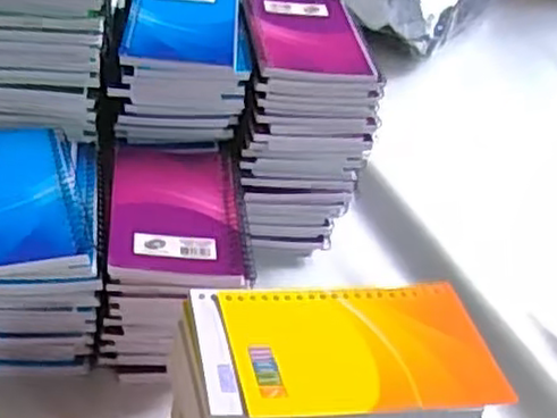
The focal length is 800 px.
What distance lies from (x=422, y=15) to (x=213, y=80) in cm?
46.3

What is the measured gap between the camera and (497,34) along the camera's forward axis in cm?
109.3

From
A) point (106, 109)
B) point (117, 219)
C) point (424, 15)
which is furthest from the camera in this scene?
point (424, 15)

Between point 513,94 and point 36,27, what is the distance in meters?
0.659

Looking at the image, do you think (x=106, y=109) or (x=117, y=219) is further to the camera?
(x=106, y=109)

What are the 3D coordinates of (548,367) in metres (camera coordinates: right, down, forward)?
(0.192, 0.114, 0.605)

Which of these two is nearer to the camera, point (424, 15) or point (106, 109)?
point (106, 109)

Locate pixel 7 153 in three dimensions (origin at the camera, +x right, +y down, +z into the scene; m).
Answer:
(-0.180, -0.037, 0.513)

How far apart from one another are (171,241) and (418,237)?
283mm

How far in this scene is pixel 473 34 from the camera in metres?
1.066

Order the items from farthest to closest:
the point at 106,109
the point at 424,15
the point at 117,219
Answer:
1. the point at 424,15
2. the point at 106,109
3. the point at 117,219

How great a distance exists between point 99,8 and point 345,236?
0.964 ft

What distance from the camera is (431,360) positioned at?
1.314 feet

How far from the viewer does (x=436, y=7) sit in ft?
3.180

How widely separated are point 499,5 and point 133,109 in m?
0.735

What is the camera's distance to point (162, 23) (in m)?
0.594

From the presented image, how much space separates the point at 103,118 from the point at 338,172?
0.185 metres

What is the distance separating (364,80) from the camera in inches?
22.85

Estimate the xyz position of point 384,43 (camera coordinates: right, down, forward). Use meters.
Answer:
(0.128, -0.205, 1.019)

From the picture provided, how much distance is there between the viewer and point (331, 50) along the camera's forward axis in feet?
1.954

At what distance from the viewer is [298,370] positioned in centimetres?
37.8

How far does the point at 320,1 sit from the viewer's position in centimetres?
65.9

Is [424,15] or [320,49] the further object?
[424,15]
